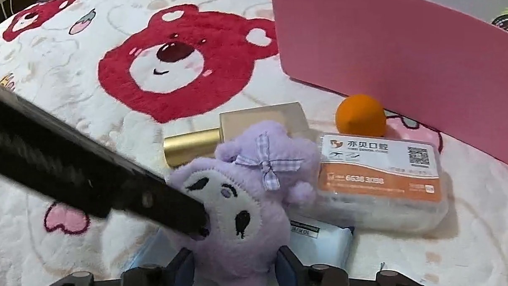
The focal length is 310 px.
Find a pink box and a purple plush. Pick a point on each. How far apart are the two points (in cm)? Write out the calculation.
Pink box: at (384, 19), depth ≈ 17.6 cm
Purple plush: at (259, 172), depth ≈ 15.4 cm
Gap across the image ≈ 14.2 cm
Depth gap = 17.6 - 15.4 = 2.2 cm
Distance = √(gap across the image² + depth gap²) = √(14.2² + 2.2²) = 14.4 cm
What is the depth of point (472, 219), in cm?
16.9
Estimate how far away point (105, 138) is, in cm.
27.1
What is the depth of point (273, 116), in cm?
22.5
